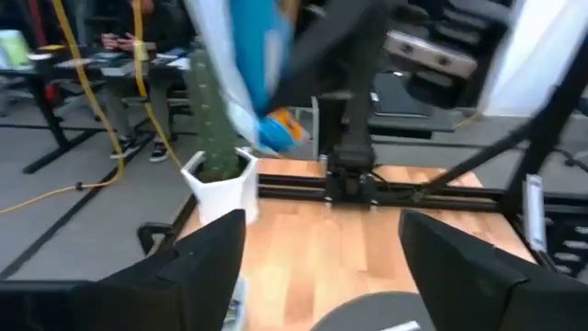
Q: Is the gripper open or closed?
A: It's open, with a gap between its two fingers.
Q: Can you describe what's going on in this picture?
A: A gripper's dark fingers reach over a wooden tabletop, with blurry black equipment and a blue, white and orange item above it. A cactus-like plant in a white pot stands toward the left. Behind the table is a grey floor with a yellow cable and a person partly in view at another desk.
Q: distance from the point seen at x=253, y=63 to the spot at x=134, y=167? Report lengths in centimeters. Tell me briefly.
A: Just about 265 cm.
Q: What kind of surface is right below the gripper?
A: It's a light brown tabletop that looks like wood.
